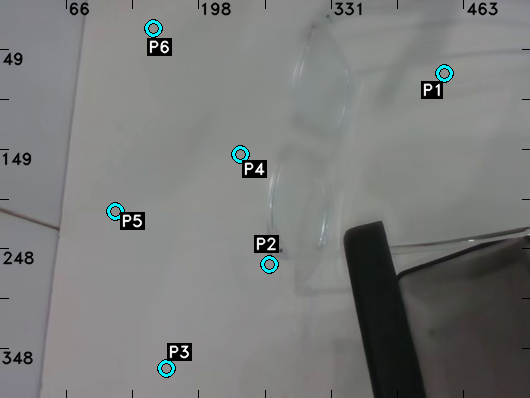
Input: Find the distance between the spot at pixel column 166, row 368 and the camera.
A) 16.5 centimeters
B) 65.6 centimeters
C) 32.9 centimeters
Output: C
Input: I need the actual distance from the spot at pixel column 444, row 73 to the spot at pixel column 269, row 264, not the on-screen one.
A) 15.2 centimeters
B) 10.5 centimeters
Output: A
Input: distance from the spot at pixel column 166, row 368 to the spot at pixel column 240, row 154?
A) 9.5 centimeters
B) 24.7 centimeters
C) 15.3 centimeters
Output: C
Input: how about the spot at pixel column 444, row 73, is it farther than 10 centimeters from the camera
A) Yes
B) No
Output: A
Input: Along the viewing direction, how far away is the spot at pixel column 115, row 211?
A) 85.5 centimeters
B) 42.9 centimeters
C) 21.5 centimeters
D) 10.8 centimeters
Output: B
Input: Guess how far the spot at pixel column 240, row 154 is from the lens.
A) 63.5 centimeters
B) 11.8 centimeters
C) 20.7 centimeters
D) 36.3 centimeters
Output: D
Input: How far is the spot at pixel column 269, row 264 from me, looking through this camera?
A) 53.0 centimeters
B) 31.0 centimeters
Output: B
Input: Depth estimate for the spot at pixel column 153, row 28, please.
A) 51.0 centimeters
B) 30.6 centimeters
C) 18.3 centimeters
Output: A
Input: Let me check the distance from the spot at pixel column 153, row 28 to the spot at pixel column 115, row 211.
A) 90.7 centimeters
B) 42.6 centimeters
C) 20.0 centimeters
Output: C
